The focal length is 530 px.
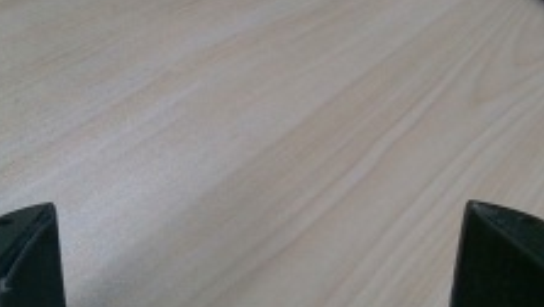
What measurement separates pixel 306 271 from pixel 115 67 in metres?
0.09

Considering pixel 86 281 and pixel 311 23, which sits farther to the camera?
pixel 311 23

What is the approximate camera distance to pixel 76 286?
12.6cm

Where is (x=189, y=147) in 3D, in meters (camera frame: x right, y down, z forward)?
(-0.025, -0.002, 0.160)

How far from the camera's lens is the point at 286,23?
0.20 m

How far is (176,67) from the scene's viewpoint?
0.568ft

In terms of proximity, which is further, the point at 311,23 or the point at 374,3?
the point at 374,3

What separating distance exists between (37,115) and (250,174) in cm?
6.5

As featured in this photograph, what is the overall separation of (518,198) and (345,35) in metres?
0.09

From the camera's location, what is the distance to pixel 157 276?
136 millimetres

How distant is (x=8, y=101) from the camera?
0.467 ft

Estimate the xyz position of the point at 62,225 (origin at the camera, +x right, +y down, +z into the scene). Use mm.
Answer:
(-55, 19, 132)

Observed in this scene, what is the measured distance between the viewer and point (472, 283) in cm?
9.5

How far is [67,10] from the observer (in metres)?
0.17

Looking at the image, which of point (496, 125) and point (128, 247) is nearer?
point (128, 247)

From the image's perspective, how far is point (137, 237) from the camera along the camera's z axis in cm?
13.9

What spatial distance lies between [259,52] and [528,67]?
0.445ft

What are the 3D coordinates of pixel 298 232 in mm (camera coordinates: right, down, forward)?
(8, 24, 161)

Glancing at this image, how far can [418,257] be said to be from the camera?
0.17 metres

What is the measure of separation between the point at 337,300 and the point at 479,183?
0.08 m

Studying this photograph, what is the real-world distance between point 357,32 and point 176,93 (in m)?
0.09

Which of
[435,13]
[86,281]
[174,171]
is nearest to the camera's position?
[86,281]

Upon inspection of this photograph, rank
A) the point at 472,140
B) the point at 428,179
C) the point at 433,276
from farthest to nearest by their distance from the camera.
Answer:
the point at 472,140
the point at 428,179
the point at 433,276
